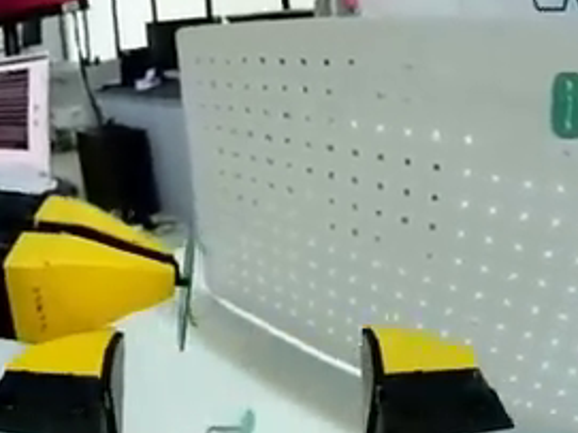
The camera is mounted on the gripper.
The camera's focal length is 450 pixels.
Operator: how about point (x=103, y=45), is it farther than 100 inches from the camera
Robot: Yes.
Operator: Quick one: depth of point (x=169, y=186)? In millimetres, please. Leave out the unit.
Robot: 2609
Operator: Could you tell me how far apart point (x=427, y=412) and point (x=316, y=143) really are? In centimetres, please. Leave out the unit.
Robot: 34.9
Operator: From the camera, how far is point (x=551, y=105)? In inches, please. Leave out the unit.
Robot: 10.4
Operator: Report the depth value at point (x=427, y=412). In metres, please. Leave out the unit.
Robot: 0.080
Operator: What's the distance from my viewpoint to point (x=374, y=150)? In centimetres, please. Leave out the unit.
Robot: 37.3
